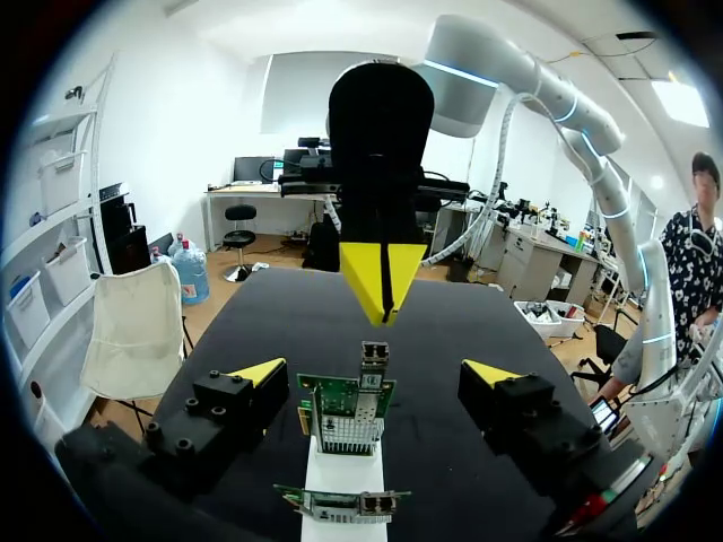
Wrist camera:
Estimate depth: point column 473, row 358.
37.5 centimetres.
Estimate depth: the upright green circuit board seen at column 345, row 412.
15.6 centimetres.
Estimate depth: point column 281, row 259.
242.0 centimetres.
